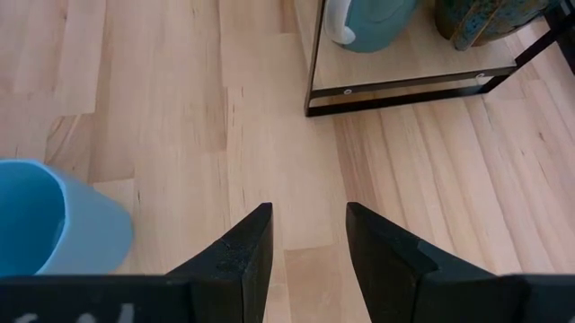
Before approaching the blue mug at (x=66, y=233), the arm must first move 0.14 m left and 0.05 m down.
